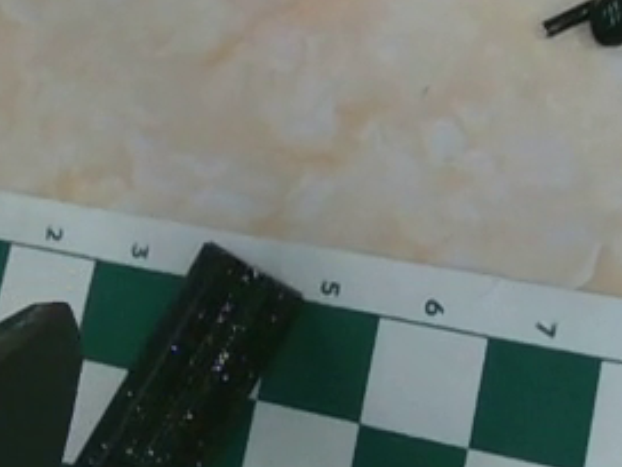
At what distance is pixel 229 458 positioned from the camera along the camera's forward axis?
34.2 cm

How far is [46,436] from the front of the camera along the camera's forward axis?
13.8 centimetres

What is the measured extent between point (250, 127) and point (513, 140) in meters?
0.096

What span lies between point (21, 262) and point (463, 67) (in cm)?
18.1

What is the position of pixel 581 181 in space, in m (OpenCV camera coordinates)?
(0.090, -0.017, 0.325)

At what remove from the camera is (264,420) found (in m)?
0.341

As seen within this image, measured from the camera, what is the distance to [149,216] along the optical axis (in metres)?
0.370

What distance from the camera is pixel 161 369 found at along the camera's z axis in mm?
316

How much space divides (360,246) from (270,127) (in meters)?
0.056

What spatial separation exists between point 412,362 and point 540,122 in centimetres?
9.2

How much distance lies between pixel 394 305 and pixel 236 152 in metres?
0.083

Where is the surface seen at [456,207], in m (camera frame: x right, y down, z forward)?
(0.050, -0.009, 0.336)

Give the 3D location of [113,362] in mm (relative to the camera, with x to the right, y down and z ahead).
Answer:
(-71, 47, 363)

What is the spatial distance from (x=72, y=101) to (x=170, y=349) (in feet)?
0.407

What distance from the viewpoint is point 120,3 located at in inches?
15.39

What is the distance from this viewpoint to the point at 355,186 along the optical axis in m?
0.349

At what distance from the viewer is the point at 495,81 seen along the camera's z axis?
1.114 feet

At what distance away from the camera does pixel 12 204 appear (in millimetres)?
387
